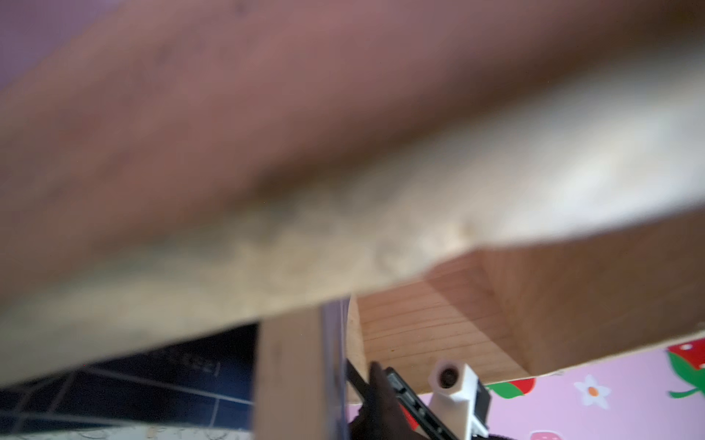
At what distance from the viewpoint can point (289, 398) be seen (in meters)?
0.05

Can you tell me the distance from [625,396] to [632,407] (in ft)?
0.07

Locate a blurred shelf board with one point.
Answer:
(343,152)

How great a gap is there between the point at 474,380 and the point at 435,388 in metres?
0.04

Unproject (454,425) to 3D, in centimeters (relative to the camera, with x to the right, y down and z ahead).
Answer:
(9.3, 14.9, 20.2)

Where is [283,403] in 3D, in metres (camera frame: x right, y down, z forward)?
(-0.011, 0.031, 0.047)

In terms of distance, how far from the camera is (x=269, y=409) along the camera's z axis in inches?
1.84

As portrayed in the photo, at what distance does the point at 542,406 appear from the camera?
0.59 meters

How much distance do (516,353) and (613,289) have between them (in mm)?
199

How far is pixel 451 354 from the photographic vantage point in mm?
325

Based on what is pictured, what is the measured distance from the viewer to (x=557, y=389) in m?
0.60

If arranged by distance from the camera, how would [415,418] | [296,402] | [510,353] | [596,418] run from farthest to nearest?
[596,418] > [510,353] > [415,418] > [296,402]

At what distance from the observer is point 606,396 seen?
22.19 inches

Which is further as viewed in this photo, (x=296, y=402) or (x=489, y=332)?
(x=489, y=332)

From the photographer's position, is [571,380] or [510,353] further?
[571,380]

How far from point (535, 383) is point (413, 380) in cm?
51.2

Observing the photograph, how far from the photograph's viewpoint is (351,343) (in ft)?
1.09

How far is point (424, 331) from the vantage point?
0.35 metres
